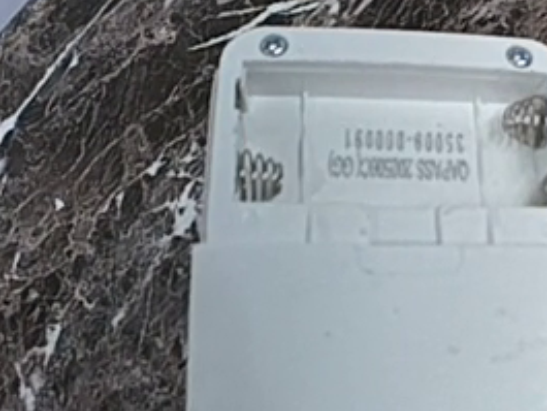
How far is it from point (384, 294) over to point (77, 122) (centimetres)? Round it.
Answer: 32 cm
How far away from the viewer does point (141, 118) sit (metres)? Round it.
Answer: 0.36 m
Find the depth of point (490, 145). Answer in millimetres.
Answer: 101 mm
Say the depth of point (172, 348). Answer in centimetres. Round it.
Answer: 29 cm
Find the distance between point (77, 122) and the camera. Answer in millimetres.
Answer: 380 mm
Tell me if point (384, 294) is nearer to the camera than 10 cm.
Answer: Yes
